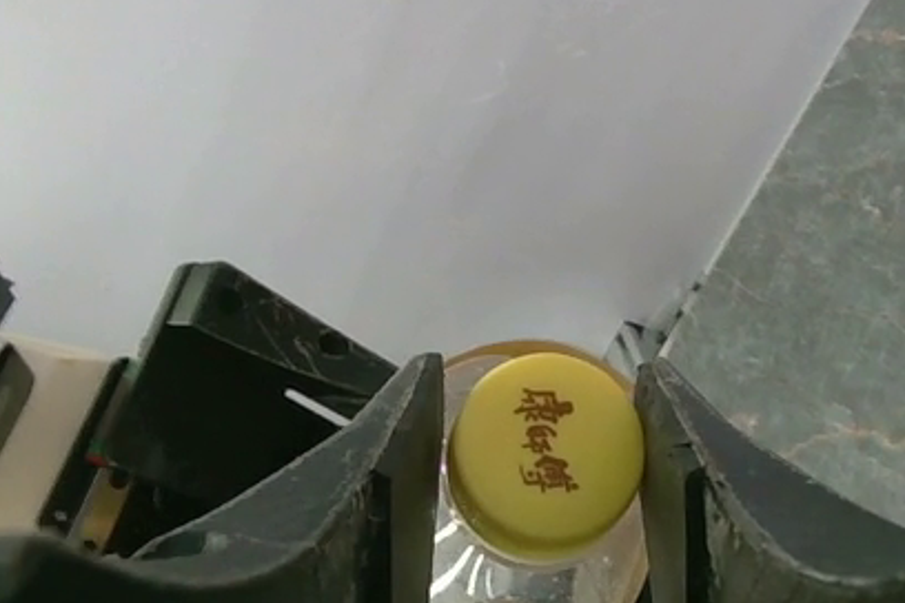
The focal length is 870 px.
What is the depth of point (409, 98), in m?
0.677
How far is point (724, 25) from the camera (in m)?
0.693
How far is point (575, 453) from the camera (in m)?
0.128
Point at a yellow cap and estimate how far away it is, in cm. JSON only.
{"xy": [546, 435], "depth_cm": 12.9}
